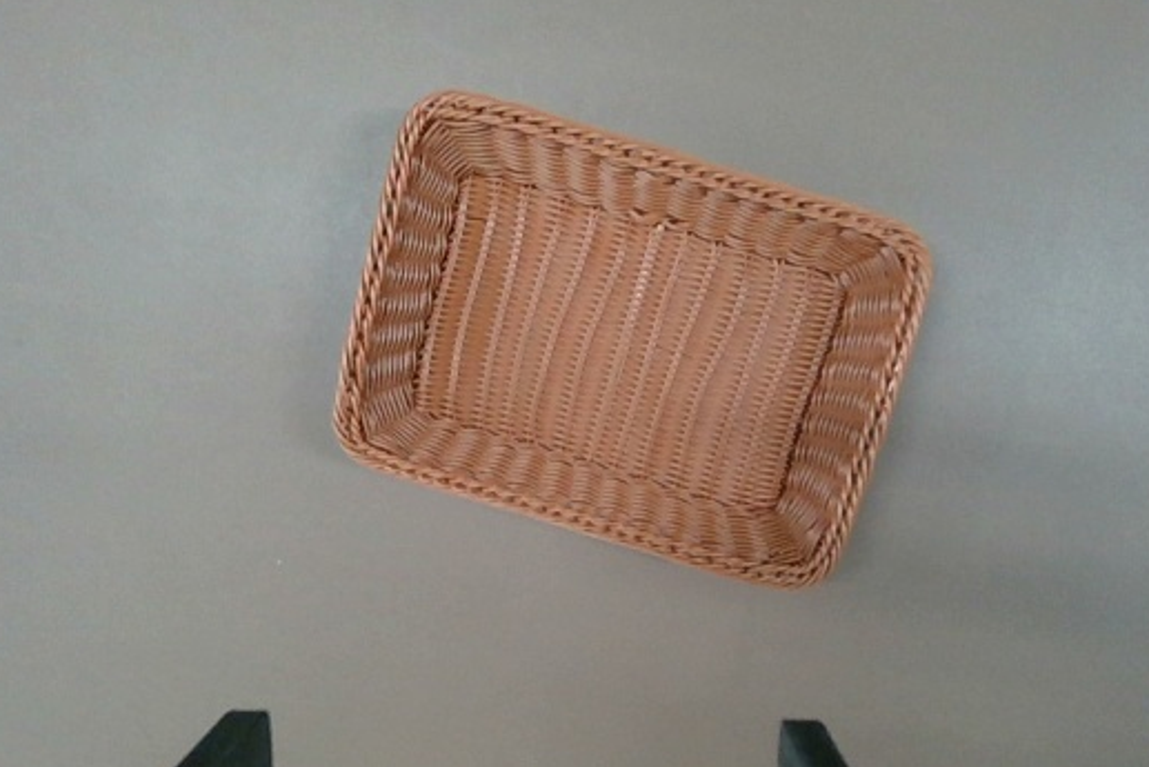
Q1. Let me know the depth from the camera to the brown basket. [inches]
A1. 23.9 inches.

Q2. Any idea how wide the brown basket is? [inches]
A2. 9.7 inches.

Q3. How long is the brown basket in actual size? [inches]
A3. 13.6 inches.

